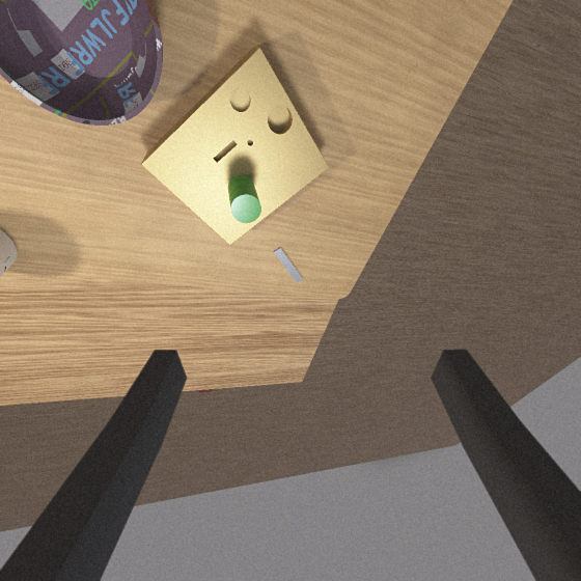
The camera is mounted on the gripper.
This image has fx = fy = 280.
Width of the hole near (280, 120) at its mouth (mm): 23
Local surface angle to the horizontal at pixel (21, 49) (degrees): 57
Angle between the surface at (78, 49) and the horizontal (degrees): 0
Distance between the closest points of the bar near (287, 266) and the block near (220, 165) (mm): 65
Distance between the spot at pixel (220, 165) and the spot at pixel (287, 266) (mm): 176
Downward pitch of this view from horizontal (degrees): 47
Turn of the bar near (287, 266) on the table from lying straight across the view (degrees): 61
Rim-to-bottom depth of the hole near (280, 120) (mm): 14
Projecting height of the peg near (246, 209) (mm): 48
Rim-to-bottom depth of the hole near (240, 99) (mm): 6
